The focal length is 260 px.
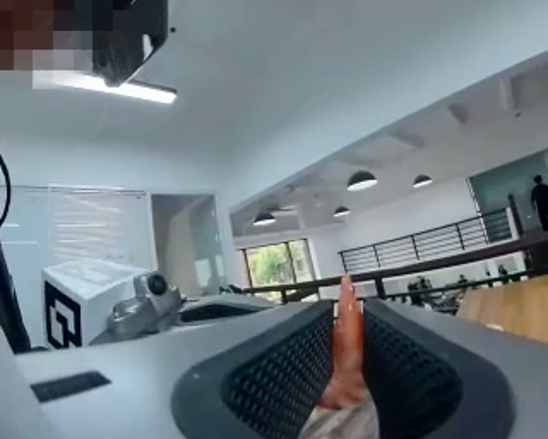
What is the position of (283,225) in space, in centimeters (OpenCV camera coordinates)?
(24.2, 16.2, 702.2)

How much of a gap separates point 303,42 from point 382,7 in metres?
0.973

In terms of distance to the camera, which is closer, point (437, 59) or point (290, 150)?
point (437, 59)

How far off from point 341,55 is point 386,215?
586.7 cm

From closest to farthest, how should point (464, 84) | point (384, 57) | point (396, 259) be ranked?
point (464, 84) < point (384, 57) < point (396, 259)

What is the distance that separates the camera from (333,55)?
2.132m

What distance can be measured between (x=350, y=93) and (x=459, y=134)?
200.35 inches

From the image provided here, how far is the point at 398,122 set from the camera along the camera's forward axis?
1706 millimetres

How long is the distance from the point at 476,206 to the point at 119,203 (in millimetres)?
7007

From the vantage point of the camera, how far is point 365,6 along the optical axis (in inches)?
70.17

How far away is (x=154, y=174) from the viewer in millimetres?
3169

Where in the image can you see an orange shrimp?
(343, 352)

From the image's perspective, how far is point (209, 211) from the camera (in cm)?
364.3

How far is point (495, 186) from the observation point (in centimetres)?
472.3

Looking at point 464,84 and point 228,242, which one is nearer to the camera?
point 464,84

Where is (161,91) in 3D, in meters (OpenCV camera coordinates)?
(-0.984, -1.015, 2.025)

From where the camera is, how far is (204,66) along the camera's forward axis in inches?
107.93

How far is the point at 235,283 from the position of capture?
11.160ft
